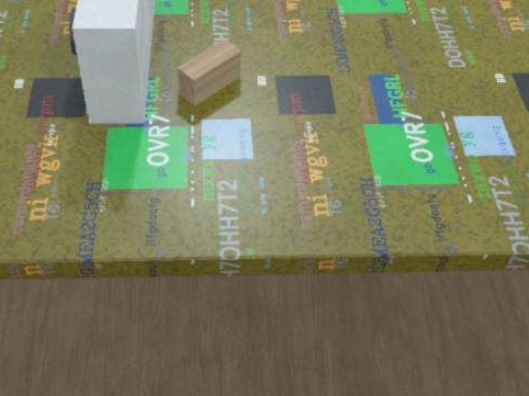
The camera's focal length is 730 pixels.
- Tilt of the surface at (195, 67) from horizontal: 0°
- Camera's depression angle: 53°
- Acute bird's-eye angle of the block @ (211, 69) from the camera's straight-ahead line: 41°
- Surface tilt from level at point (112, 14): 0°
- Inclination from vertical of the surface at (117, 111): 0°
